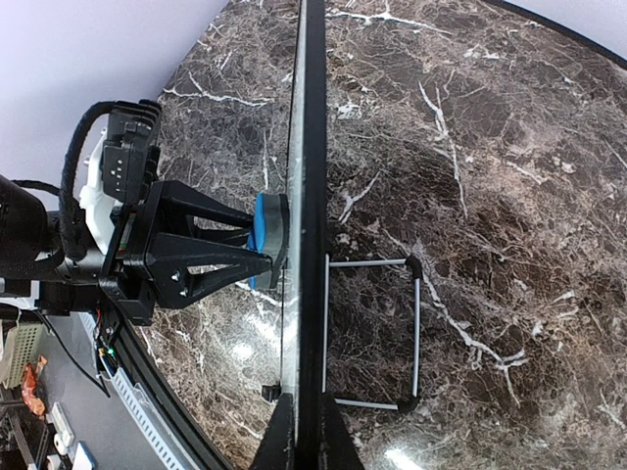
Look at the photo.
more remote of the spot at (x=536, y=201) and the spot at (x=377, y=190) - the spot at (x=377, y=190)
estimated 3D distance, the spot at (x=434, y=241) to the spot at (x=387, y=445) - 21.9 cm
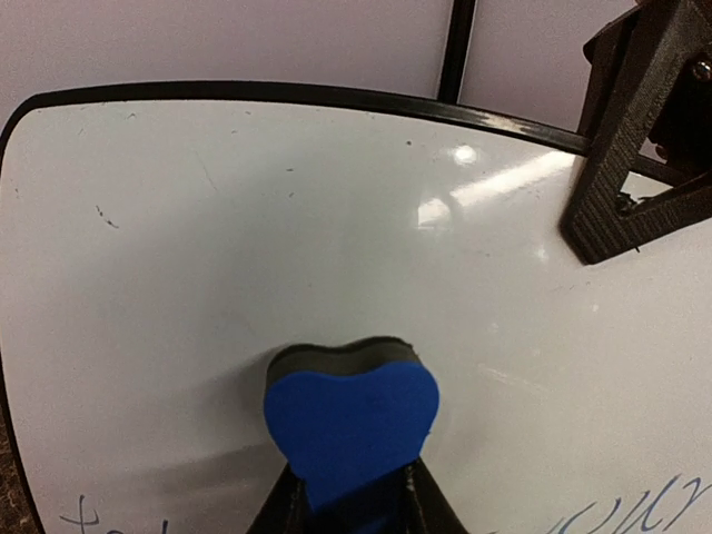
more remote of the spot at (x=282, y=492) and the spot at (x=500, y=22) - the spot at (x=500, y=22)
estimated 3D distance, the spot at (x=500, y=22) to the spot at (x=282, y=492) - 75.9 cm
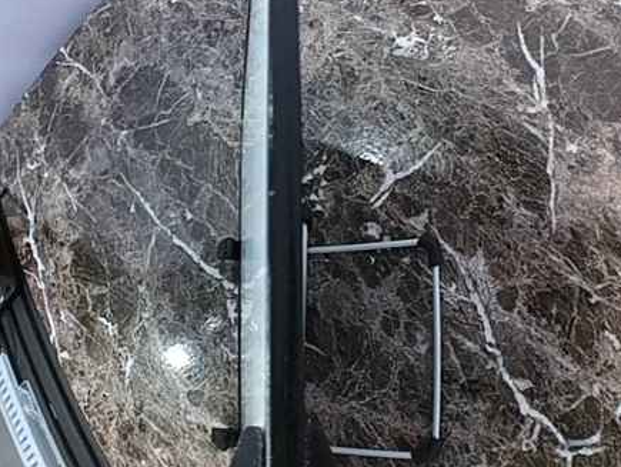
more remote of the spot at (x=354, y=133) and the spot at (x=476, y=253) - the spot at (x=354, y=133)
estimated 3D distance, the spot at (x=224, y=440) to the spot at (x=587, y=393) - 27.0 cm
